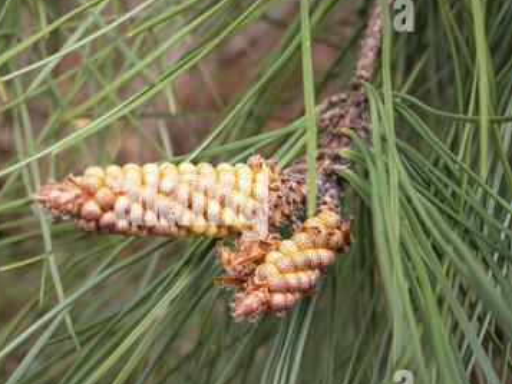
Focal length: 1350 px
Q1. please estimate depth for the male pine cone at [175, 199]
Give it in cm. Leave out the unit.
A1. 25.3

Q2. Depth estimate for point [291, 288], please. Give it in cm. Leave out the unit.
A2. 25.9

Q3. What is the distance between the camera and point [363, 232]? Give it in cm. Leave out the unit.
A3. 32.7

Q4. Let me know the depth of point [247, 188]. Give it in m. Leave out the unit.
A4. 0.262

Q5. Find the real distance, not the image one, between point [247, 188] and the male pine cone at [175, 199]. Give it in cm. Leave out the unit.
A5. 1.7

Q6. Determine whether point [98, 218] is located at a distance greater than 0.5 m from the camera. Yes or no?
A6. No.

